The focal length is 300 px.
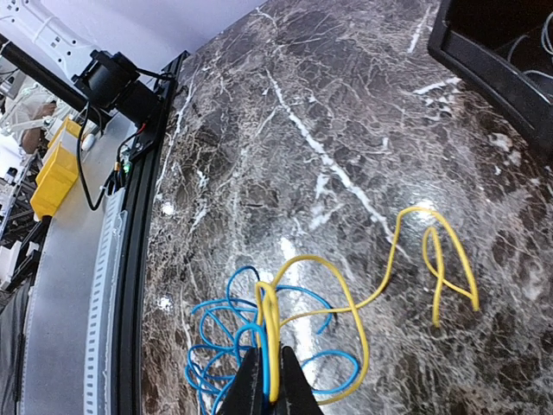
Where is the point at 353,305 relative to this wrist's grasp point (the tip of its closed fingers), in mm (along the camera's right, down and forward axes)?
(48, 4, 65)

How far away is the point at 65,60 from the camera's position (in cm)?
32.4

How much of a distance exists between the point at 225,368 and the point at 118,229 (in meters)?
0.25

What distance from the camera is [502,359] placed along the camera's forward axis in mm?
99

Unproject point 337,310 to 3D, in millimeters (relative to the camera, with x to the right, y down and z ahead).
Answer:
(40, 59, 161)

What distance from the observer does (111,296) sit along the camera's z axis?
29.9 centimetres

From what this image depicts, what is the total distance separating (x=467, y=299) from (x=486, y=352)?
0.03 m

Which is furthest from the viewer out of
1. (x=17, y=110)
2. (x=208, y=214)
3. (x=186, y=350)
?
(x=17, y=110)

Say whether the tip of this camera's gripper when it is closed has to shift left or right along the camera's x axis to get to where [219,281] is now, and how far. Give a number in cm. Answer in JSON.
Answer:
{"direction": "left", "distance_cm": 3.9}

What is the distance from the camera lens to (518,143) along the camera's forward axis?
0.445 feet

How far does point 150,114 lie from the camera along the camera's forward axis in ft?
1.46

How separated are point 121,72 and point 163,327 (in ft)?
1.15

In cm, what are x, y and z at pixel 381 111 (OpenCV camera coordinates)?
(8.7, -7.4, 20.9)

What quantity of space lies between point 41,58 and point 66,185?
1.078 ft

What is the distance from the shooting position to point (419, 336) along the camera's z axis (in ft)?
0.43

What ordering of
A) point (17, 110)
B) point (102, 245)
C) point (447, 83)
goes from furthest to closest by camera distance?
point (17, 110)
point (102, 245)
point (447, 83)

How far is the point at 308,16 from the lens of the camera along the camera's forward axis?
0.35 meters

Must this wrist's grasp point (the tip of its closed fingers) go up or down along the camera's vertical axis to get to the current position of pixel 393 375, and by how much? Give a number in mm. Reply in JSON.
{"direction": "down", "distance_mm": 35}

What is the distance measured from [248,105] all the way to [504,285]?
291mm

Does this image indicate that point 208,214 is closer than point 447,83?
No

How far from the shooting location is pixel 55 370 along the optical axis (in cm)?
32.2

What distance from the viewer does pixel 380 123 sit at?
0.670ft

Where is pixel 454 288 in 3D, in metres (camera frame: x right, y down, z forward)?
(0.097, 0.042, 0.130)

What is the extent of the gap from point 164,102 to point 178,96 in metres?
0.03

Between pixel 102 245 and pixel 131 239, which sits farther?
pixel 102 245

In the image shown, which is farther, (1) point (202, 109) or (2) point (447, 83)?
(1) point (202, 109)

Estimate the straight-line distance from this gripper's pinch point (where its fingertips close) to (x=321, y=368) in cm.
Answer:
7.7
